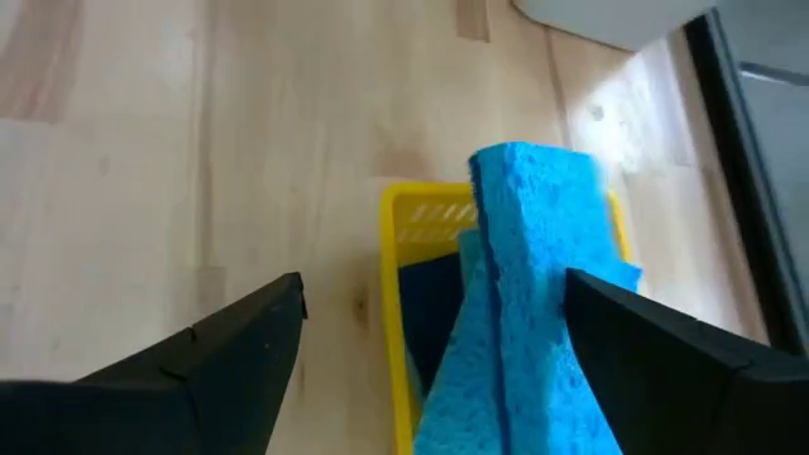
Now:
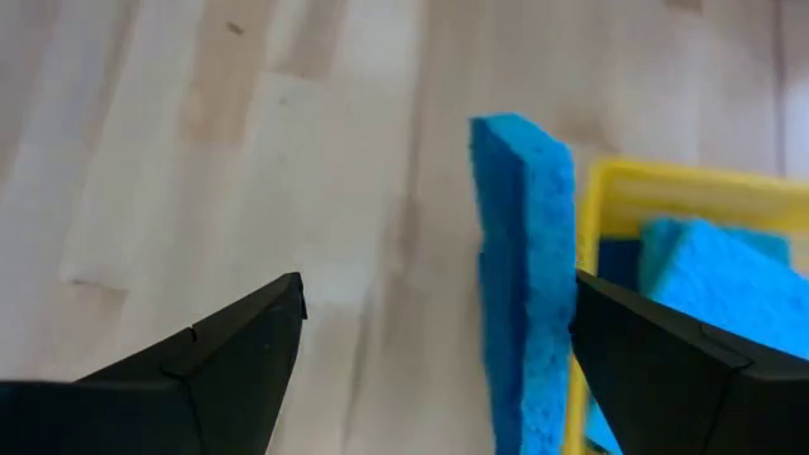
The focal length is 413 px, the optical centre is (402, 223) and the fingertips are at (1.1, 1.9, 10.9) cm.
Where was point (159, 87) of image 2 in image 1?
out of view
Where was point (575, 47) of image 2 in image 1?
[378, 70]
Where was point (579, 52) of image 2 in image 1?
[383, 76]
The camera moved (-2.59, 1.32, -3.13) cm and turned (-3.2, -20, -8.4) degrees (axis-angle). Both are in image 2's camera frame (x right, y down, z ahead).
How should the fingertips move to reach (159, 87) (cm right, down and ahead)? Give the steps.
Match in image 1: out of view, so can't triangulate
Estimated depth ≈ 24.7 cm
Right of the camera ≈ -14.7 cm
Down from the camera ≈ -8.2 cm
From the fingertips = (right, down, depth) - fingertips = (-14.7, -8.2, 24.7) - (1.1, 1.9, 10.9) = (-15.8, -10.1, 13.8) cm
Between the fingers? no
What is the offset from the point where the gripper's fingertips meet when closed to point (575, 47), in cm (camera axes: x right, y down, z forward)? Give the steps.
Match in image 1: (378, 70)
Lens distortion: small, but the point shifts too little to triangulate reliably
Estimated depth ≈ 24.8 cm
Right of the camera ≈ 10.5 cm
Down from the camera ≈ -10.7 cm
From the fingertips = (right, down, depth) - fingertips = (10.5, -10.7, 24.8) - (1.1, 1.9, 10.9) = (9.4, -12.6, 13.9) cm
Between the fingers? no
